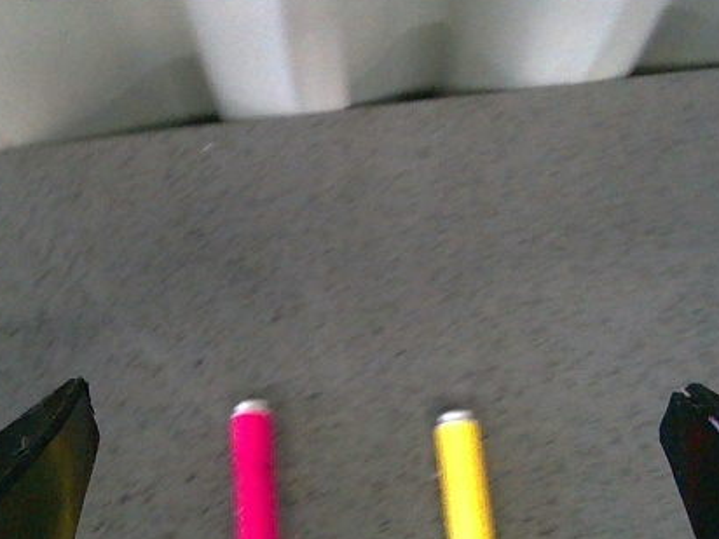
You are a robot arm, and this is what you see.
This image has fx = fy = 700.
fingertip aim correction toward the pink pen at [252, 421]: Left: 0.031 m, down: 0.130 m
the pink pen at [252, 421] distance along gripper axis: 0.131 m
